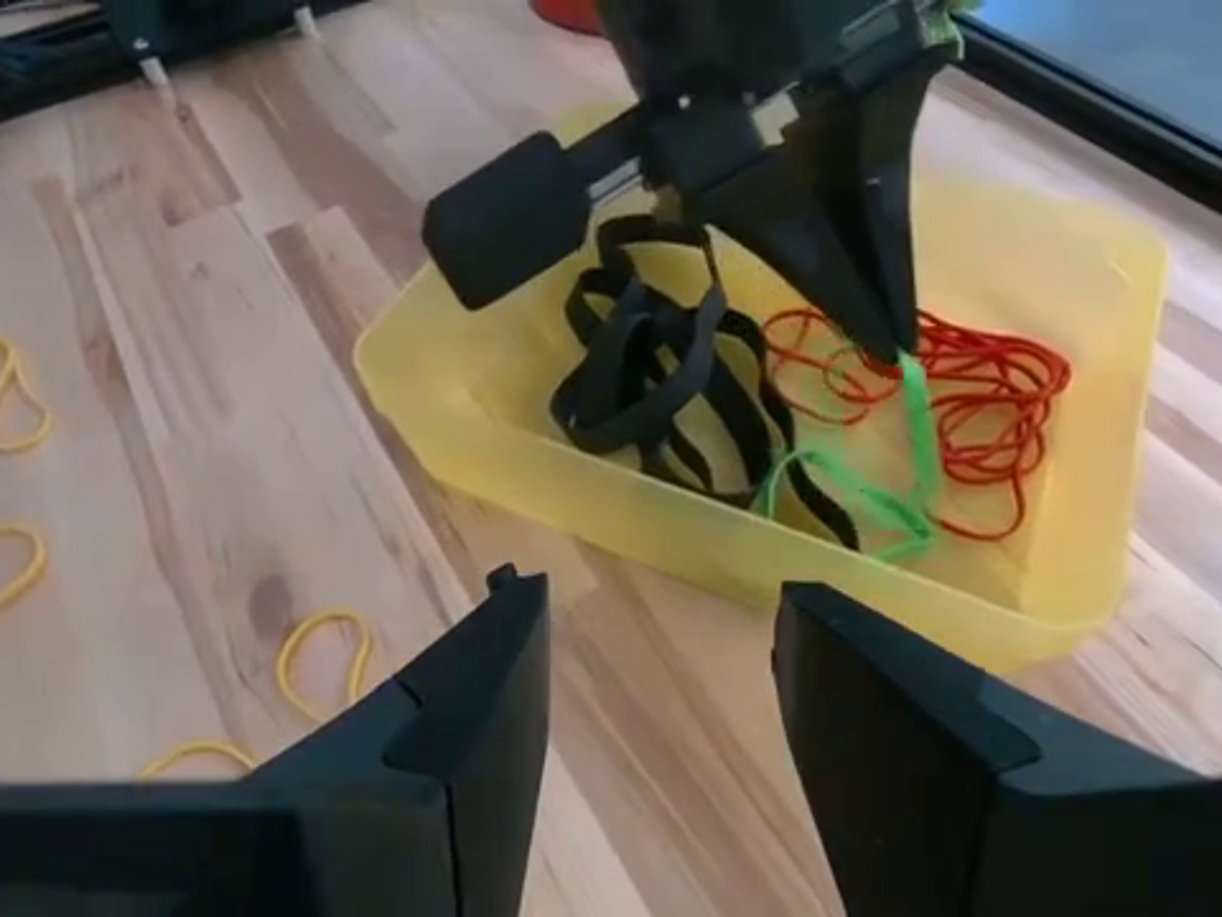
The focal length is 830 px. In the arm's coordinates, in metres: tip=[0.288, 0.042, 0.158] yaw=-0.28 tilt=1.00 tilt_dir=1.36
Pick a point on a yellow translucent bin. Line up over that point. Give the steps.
Yellow translucent bin: at (1039, 268)
Spot straight below the gripper: (696, 869)
Gap right in the picture ≈ 0.166 m
Gap up in the picture ≈ 0.230 m
Picture right, in the arm's axes = (cos(yaw), sin(yaw)) = (cos(-0.28), sin(-0.28)) = (0.961, -0.276)
Picture up, in the arm's axes = (-sin(yaw), cos(yaw)) = (0.276, 0.961)
Move = gap right * picture right + gap up * picture up = 0.166 * (0.961, -0.276) + 0.230 * (0.276, 0.961) = (0.223, 0.175) m
New position = tip + move = (0.288, 0.042) + (0.223, 0.175) = (0.511, 0.217) m
Distance to move = sqrt(0.223^2 + 0.175^2) = 0.283 m
Lined up before the move (within 0.02 m)? 0.283 >= 0.02, so no
